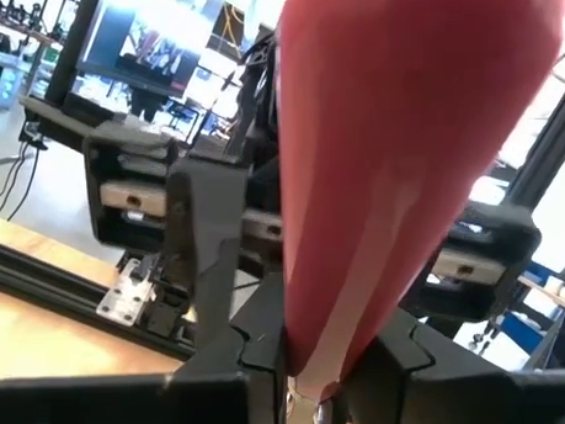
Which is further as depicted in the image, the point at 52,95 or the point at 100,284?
the point at 52,95

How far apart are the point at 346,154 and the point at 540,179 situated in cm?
57.7

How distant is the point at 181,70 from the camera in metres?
1.321

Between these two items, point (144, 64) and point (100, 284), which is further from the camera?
point (144, 64)

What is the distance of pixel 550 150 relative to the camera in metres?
0.518

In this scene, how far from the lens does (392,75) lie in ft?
0.134

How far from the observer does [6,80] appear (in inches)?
168.42

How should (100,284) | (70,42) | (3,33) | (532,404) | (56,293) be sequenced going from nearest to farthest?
(532,404) → (56,293) → (100,284) → (70,42) → (3,33)

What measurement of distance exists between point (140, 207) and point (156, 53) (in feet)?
3.578

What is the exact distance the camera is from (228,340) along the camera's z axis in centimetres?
6.8

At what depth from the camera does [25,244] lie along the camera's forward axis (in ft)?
1.904

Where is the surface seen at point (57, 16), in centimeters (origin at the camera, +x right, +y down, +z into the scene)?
(-250.4, -216.7, 433.8)

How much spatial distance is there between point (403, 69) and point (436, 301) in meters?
0.160

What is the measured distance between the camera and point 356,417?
83 mm

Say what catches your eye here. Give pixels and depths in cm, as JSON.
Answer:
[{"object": "handle", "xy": [403, 152], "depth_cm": 4.5}]

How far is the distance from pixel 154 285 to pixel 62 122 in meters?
0.530

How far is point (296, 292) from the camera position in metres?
0.068

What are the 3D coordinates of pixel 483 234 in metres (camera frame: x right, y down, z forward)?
(0.085, 0.010, 0.171)
